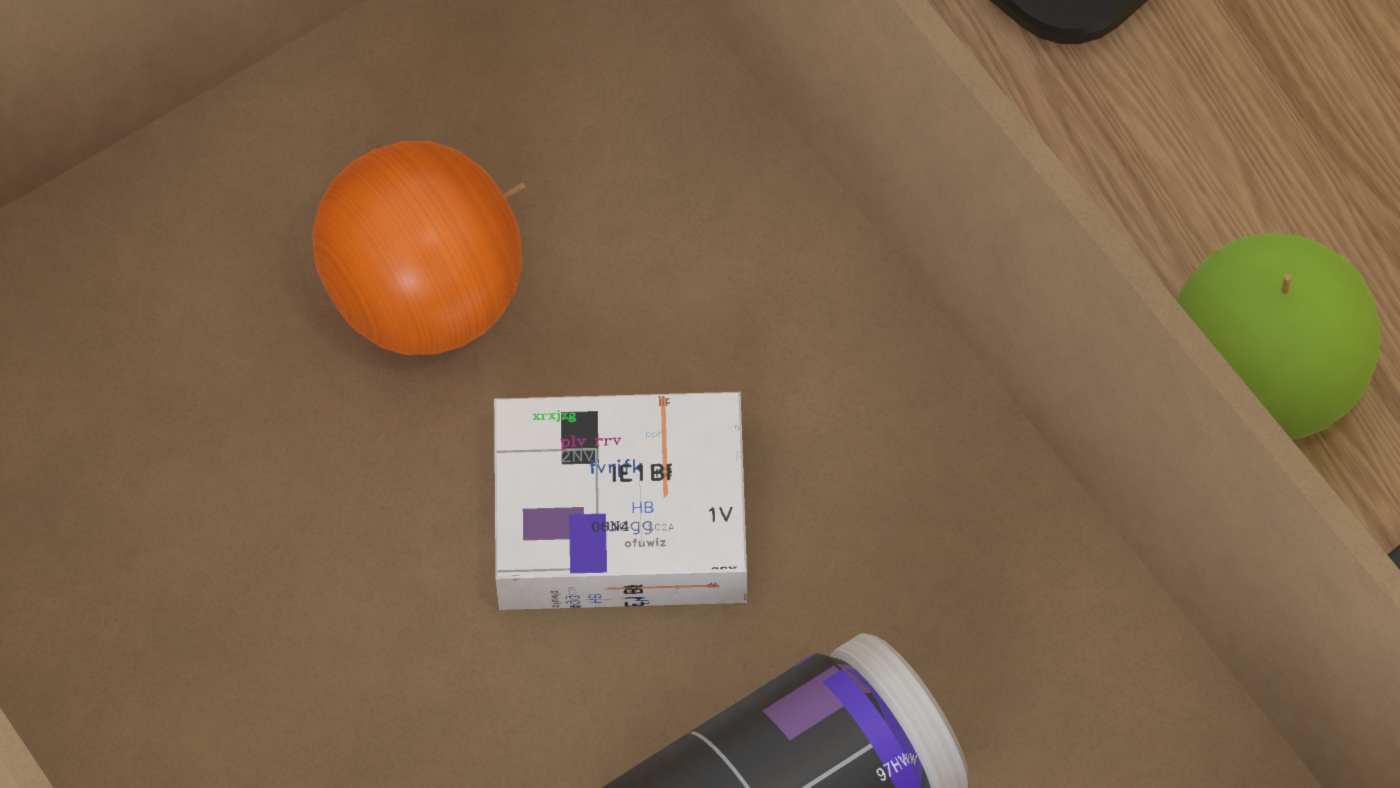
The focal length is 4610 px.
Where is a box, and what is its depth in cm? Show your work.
Pixel: (619, 501)
Endpoints: (495, 504), (743, 497)
Size in the image = sqrt((743 - 495)**2 + (504 - 497)**2) = 248 px
True size ~ 8.8 cm
Depth = focal length * true size / size in the image = 4610 * 8.8 / 248 = 163.6 cm
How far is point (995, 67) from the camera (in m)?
1.752
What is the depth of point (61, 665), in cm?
163.7
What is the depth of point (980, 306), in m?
1.656
